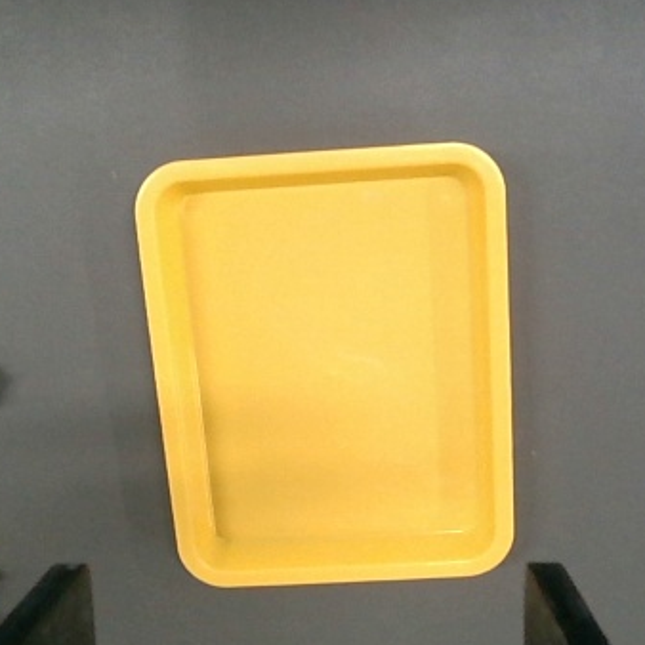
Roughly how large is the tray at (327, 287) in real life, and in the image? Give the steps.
Real size ≈ 33.4 cm
Opposite edges: (316, 151), (342, 581)
Apparent size = sqrt((342 - 316)^2 + (581 - 151)^2) = 431 px
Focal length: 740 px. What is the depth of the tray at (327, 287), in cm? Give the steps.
Depth = focal length * real size / apparent size = 740 * 33.4 / 431 = 57.3 cm
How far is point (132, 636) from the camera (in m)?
0.638
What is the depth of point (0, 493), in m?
0.617
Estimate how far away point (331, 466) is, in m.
0.595
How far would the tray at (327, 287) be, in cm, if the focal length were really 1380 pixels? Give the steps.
Depth = focal length * real size / apparent size = 1380 * 33.4 / 431 = 106.9 cm
